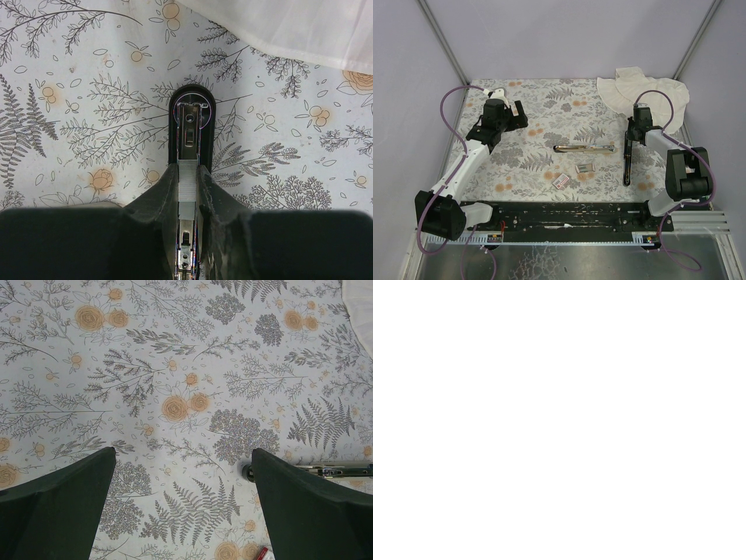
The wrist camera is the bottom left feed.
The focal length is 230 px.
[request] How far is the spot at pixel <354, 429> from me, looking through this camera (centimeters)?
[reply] 43.3 cm
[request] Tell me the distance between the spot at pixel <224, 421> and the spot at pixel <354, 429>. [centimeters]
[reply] 27.1 cm
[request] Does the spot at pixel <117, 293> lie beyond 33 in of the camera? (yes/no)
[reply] no
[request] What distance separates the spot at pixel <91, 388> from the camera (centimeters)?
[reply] 32.0 cm
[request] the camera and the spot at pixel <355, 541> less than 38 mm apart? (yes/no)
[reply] no
